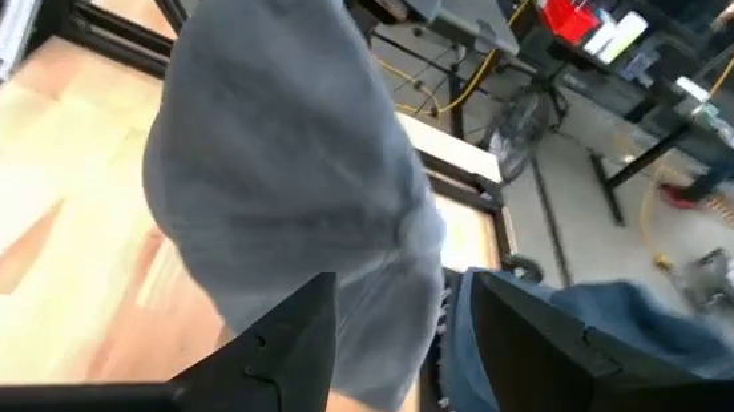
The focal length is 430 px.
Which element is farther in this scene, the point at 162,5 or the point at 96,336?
the point at 162,5

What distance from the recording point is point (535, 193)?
9.048 feet

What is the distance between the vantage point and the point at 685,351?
334 millimetres

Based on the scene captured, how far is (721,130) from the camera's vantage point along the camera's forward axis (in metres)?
2.579

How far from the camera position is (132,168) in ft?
1.699

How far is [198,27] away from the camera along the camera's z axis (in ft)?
0.392

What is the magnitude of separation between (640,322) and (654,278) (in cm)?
300.0

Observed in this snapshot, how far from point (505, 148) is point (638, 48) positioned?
2.902 feet

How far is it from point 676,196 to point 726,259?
2.540 feet

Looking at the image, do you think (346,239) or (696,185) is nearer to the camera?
(346,239)

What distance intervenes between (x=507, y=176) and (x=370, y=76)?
2.496 m

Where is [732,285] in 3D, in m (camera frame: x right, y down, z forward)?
(2.592, 0.561, 2.994)

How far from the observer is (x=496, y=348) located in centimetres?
8.9

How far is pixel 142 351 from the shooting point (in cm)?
40.5

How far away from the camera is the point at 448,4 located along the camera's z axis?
97.4 cm

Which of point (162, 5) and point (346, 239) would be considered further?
point (162, 5)

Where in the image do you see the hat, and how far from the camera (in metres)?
(290, 193), 0.135 metres

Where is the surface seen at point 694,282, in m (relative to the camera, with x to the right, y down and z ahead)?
(2.359, 0.550, 3.040)
